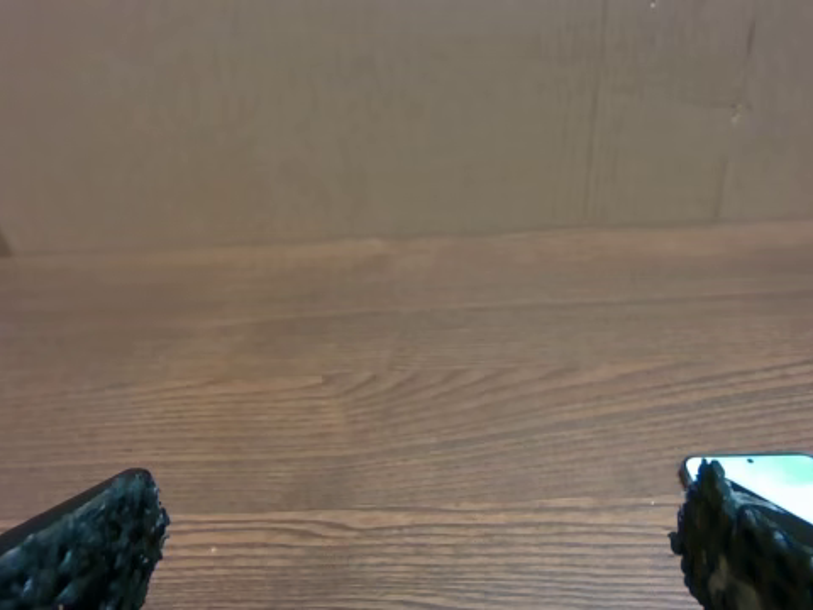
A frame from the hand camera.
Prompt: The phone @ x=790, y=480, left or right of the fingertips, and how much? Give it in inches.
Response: Approximately 7.5 in right.

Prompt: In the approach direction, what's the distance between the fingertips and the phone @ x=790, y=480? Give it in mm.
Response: 149 mm ahead.

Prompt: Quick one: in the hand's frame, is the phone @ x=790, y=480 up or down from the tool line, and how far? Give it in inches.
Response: Shift 5.4 in down.

